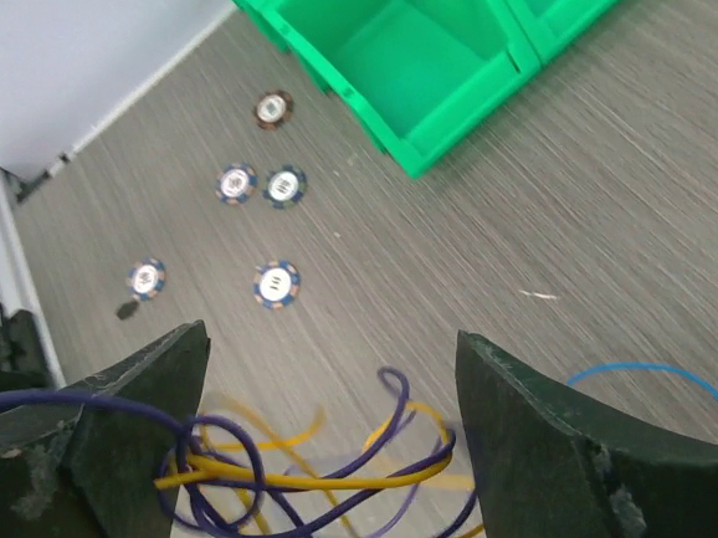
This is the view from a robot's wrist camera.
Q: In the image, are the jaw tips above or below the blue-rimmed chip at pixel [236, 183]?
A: below
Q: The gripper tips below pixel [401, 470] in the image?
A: no
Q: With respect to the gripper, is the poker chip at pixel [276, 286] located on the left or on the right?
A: left
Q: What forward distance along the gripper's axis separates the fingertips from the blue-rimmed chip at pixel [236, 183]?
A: 0.295 metres
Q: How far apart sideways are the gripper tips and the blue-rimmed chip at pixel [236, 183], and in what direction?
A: left: 0.091 metres
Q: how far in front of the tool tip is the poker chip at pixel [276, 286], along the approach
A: 0.193 metres
